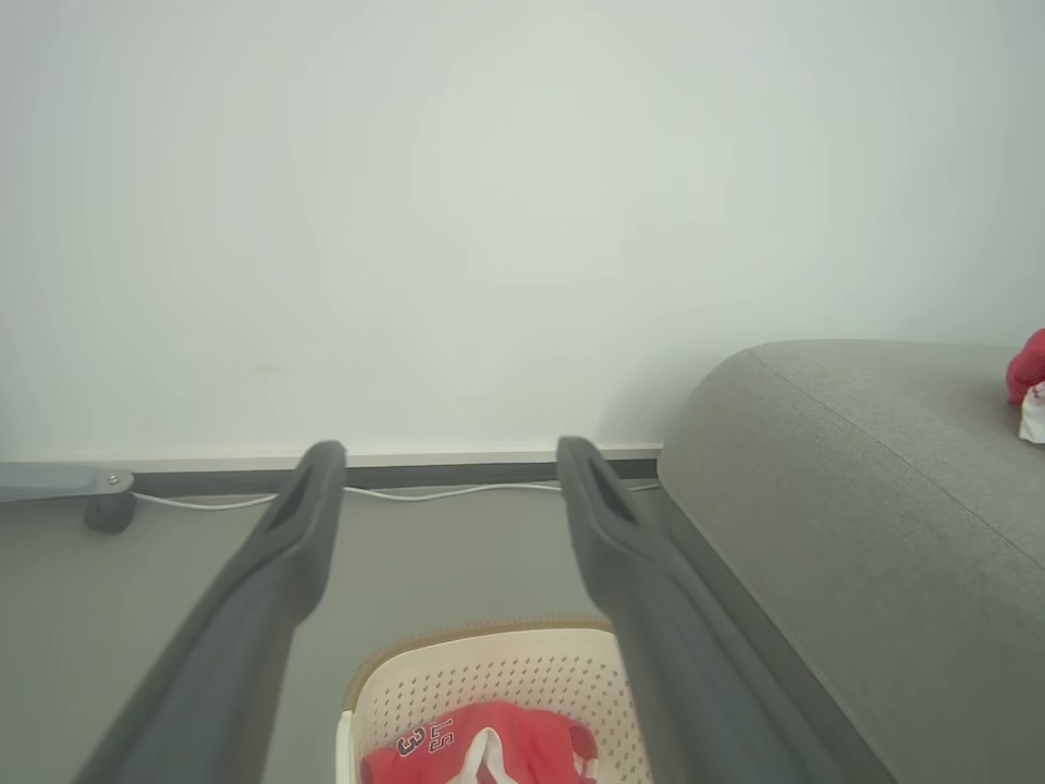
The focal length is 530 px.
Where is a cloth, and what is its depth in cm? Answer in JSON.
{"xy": [491, 744], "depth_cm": 47.1}
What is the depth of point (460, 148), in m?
0.603
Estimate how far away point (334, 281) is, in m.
0.662
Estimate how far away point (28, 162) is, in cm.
51.7
